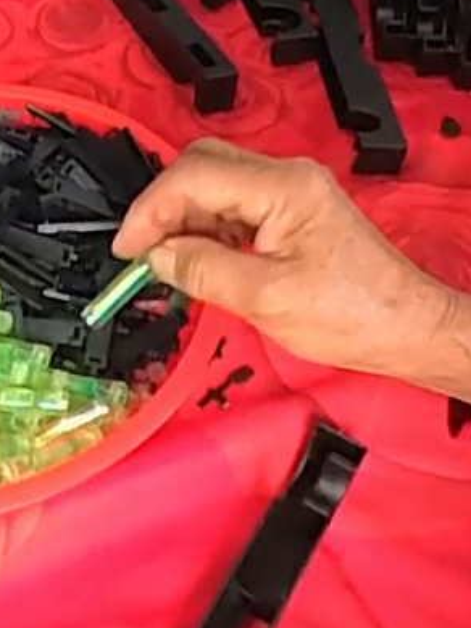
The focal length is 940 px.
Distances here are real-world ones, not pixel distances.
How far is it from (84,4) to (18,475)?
16.56 inches

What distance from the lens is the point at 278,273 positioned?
33.9 cm

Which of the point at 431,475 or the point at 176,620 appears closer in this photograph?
the point at 176,620

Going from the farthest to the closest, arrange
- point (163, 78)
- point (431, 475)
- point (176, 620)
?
1. point (163, 78)
2. point (431, 475)
3. point (176, 620)

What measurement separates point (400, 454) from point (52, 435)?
0.17 m

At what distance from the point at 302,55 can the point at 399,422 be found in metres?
0.30

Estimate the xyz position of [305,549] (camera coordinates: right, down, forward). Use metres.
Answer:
(0.029, 0.100, 0.421)

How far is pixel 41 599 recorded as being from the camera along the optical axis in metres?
0.40

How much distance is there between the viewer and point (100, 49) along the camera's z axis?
0.63m

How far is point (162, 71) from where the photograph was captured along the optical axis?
621 millimetres

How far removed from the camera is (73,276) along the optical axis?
16.75 inches

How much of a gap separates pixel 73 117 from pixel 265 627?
0.26 meters

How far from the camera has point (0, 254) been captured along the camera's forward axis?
422 millimetres

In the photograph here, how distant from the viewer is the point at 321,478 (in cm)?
42.2

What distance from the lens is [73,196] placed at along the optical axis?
439 millimetres

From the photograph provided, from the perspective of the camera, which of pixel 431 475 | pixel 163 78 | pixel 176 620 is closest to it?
pixel 176 620

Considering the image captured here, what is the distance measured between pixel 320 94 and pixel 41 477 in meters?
0.36

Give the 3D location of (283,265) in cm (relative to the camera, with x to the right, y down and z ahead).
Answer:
(1.7, -1.8, 34.0)

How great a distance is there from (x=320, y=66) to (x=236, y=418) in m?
0.30

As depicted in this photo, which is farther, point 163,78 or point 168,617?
point 163,78

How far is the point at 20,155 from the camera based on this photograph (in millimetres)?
450

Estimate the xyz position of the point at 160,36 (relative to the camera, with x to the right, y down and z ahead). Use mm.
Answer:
(-51, -189, 625)
